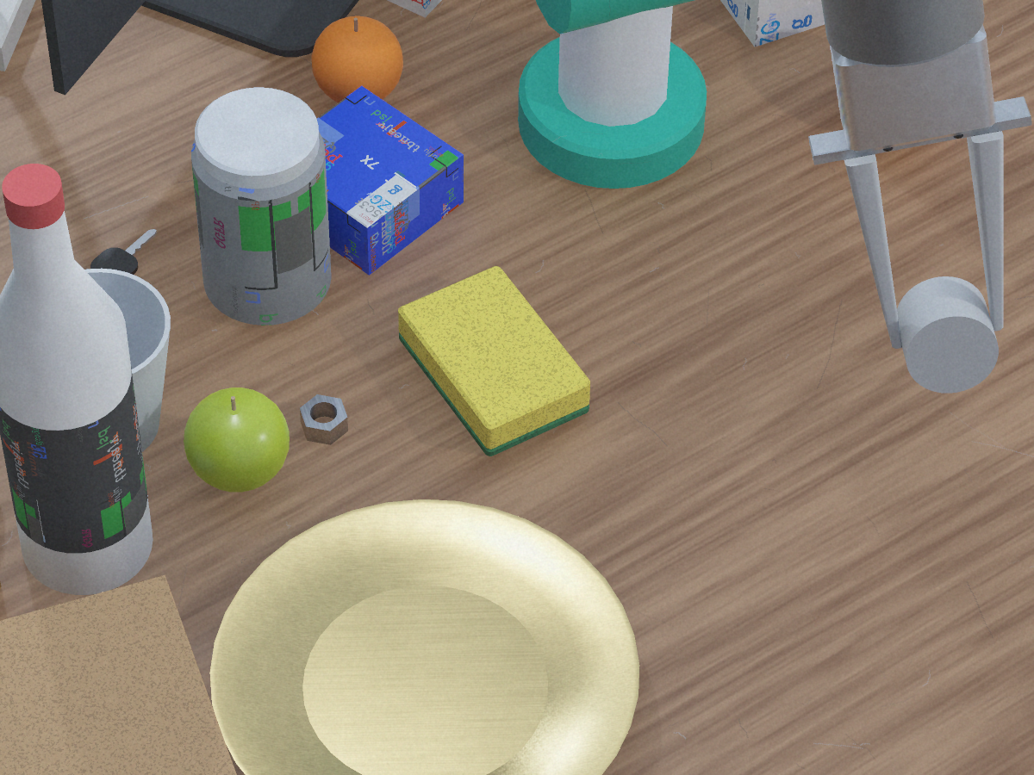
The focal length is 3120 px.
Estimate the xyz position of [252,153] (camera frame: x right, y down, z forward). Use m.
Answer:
(-0.155, -0.137, 1.824)

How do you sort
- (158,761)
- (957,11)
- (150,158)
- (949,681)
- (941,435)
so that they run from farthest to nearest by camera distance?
(150,158) → (941,435) → (949,681) → (158,761) → (957,11)

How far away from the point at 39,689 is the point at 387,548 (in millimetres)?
236

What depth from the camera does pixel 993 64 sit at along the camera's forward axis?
81.74 inches

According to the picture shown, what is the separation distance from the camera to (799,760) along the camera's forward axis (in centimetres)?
172.1

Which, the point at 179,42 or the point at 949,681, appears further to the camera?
the point at 179,42

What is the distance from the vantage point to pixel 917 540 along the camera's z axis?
1820 millimetres

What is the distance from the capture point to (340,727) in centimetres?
172.7

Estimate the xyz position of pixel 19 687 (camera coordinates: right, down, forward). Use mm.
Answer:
(-265, 160, 1659)

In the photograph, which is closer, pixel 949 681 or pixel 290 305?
pixel 949 681

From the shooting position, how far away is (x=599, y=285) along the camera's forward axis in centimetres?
194.5

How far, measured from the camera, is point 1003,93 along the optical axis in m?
2.059

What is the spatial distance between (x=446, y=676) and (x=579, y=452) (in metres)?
0.182

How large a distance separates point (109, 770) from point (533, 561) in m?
0.293

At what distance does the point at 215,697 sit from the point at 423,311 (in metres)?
0.298

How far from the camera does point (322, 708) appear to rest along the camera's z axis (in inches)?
68.30

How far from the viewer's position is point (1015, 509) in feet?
6.023

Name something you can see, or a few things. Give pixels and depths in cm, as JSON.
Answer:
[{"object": "plate", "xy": [425, 650], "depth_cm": 176.1}, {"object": "bottle", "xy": [67, 405], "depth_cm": 165.8}]
